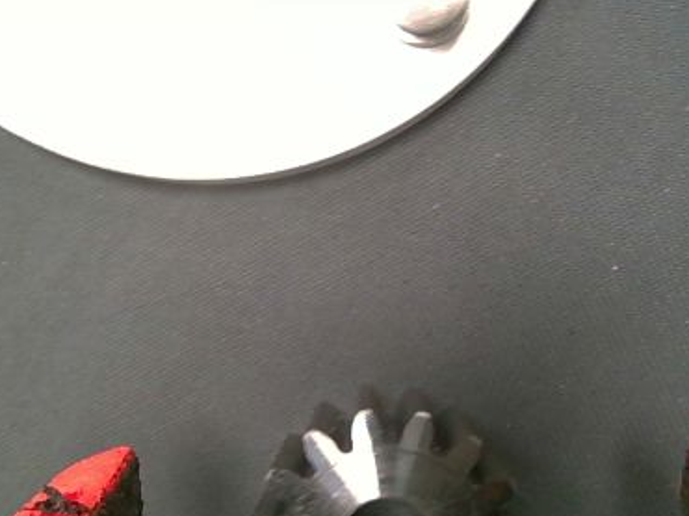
* **true distance pixel [270, 268] to pixel [507, 348]:** 4.6 centimetres
* **relative depth pixel [19, 71] wrt pixel [51, 496]:** 4.9 centimetres
* **pixel [270, 268] depth (from camera):** 13.2 centimetres
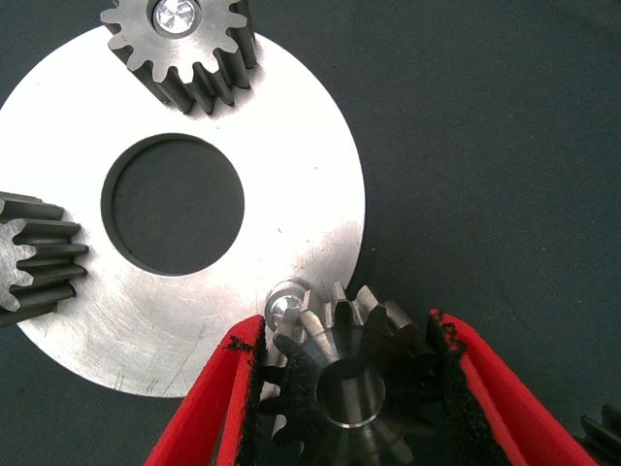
* **true distance pixel [207, 266] to the round steel plate at pixel [291, 175]:** 4.6 centimetres
* **relative depth the round steel plate at pixel [291, 175] wrt the small steel spur gear at pixel [353, 389]:** 5.2 centimetres
* **pixel [169, 15] depth (from camera):** 10.9 centimetres
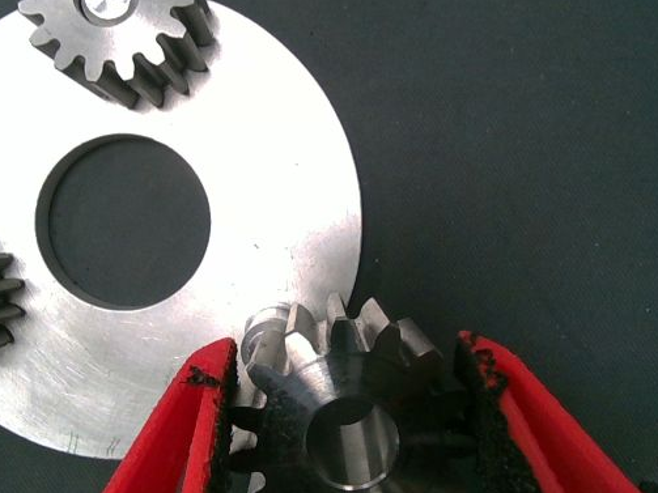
* **true distance pixel [164, 330] to the smaller gear at pixel [351, 429]:** 7.7 centimetres
* **relative depth pixel [654, 334] wrt the smaller gear at pixel [351, 429]:** 7.5 centimetres
* **pixel [499, 145] depth (from camera):** 15.6 centimetres
